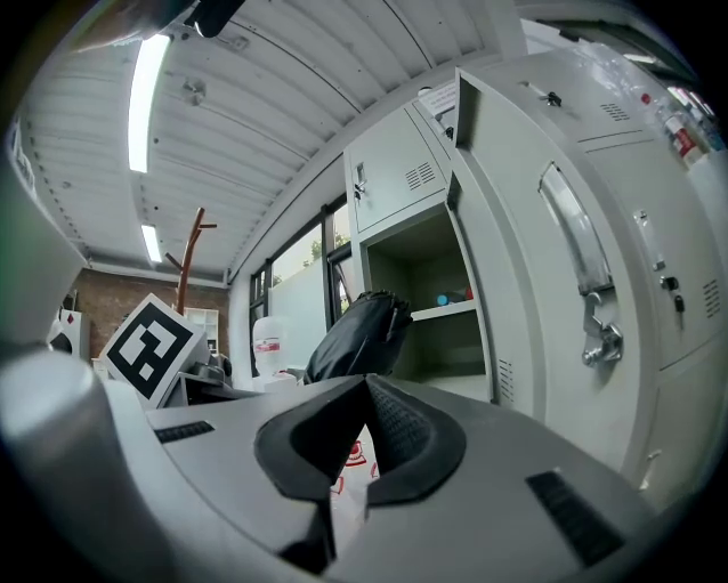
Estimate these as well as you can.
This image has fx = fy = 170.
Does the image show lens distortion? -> Yes, it has strong fisheye distortion with dark, rounded corners.
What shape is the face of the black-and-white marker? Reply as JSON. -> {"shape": "square"}
How far away does the surface at (361, 387) sit from the point where this was shot? -> 10 cm
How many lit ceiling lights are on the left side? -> Two lights
Which object has the greater depth, the surface at (447, 326) or the surface at (485, 199)? -> The surface at (447, 326)
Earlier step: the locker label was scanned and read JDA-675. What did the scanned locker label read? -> JDA-675
how far away is the spot located at (357, 331) from the camera in this shot -> 16 cm
